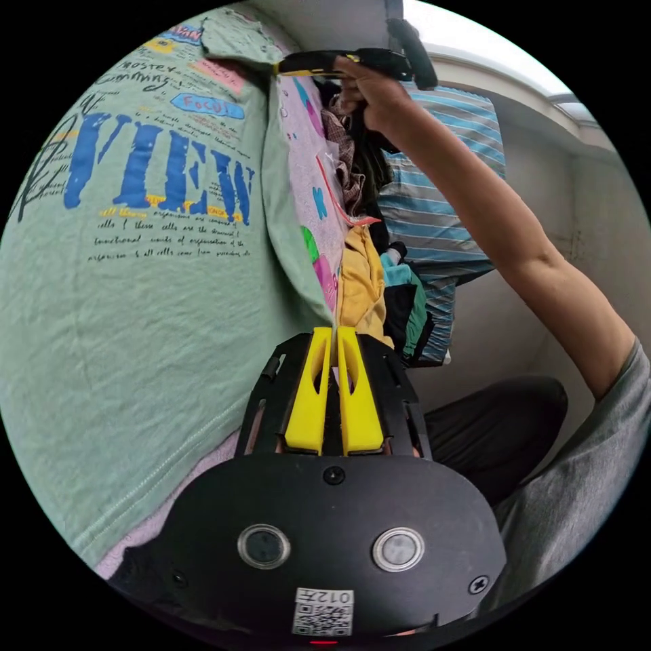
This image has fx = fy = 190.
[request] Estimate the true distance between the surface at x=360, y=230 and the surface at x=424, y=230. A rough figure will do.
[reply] 53cm
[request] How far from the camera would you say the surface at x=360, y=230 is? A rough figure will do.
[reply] 71cm
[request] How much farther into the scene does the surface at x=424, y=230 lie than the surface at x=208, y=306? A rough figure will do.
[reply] 81cm
